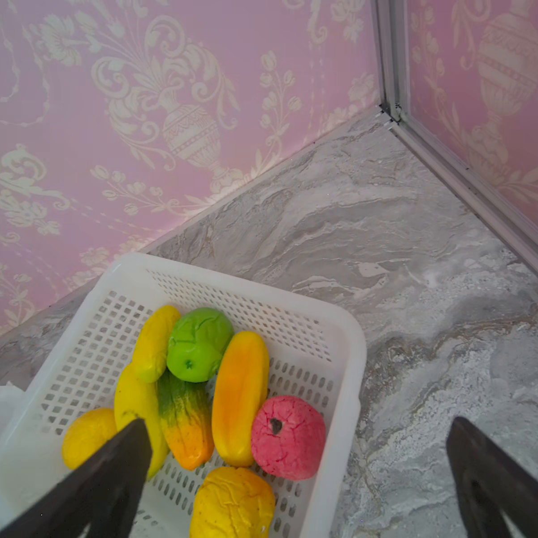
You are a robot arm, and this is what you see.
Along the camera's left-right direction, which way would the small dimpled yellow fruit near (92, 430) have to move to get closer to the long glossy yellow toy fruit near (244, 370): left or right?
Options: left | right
right
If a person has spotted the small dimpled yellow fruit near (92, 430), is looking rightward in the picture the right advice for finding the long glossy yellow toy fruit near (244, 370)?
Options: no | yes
yes
